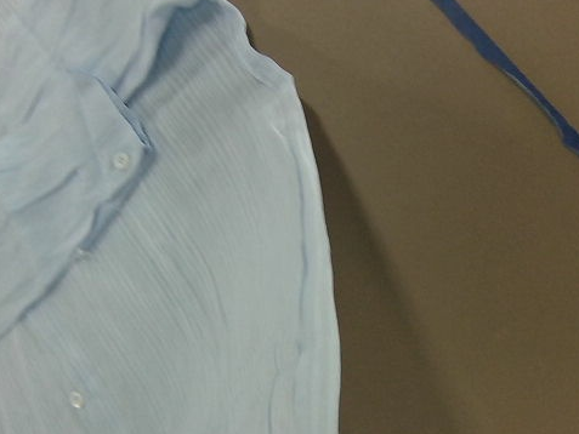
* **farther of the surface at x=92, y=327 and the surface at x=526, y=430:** the surface at x=92, y=327
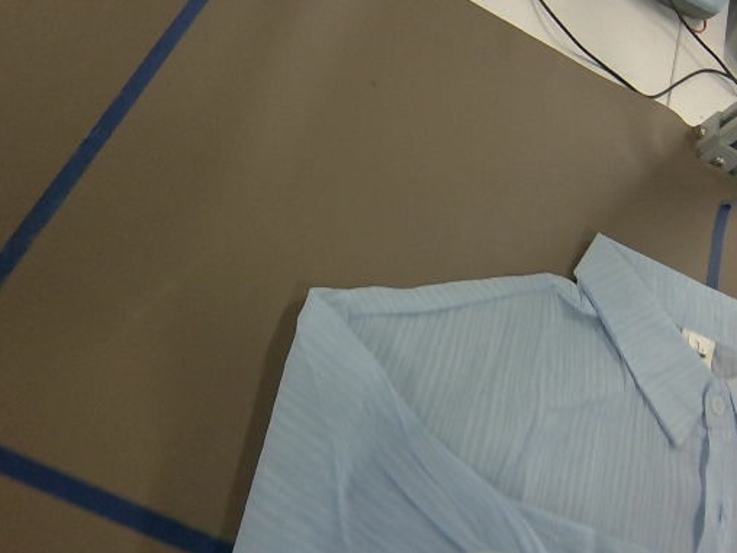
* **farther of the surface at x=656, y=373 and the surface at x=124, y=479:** the surface at x=656, y=373
